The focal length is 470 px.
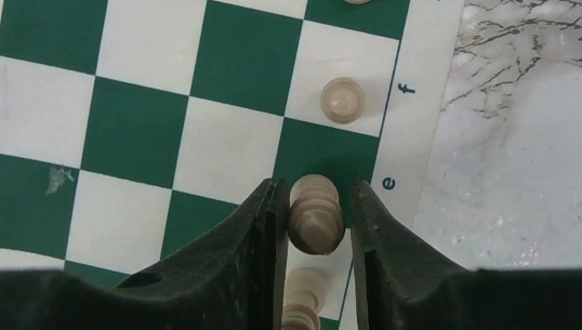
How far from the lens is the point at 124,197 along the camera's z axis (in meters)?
0.189

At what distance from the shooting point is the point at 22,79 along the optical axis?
18.7 cm

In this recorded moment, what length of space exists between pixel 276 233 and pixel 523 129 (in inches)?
4.28

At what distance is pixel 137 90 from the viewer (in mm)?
183

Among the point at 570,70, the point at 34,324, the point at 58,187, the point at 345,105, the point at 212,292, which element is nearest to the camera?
the point at 34,324

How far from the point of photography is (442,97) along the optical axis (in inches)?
6.75

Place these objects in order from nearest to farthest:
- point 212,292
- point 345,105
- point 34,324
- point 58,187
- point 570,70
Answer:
point 34,324, point 212,292, point 345,105, point 570,70, point 58,187

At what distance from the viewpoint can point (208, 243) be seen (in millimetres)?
95

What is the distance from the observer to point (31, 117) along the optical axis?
18.8 centimetres

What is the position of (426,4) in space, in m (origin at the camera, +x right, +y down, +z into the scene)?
(0.050, -0.059, 0.167)

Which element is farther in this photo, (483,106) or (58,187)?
(58,187)

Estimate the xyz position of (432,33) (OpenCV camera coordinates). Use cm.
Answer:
(5.3, -4.9, 16.8)

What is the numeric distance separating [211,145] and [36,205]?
7.3 centimetres

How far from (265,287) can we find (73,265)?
0.396ft

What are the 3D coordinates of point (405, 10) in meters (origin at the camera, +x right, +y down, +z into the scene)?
(0.042, -0.057, 0.168)

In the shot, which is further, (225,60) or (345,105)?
(225,60)

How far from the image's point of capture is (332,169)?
0.179 metres

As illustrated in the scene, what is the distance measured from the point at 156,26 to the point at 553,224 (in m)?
0.170

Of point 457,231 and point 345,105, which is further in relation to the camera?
point 457,231

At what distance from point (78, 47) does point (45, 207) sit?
0.064 m

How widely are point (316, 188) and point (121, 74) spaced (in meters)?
0.088

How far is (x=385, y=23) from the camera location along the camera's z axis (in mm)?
169

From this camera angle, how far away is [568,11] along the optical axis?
0.534 feet
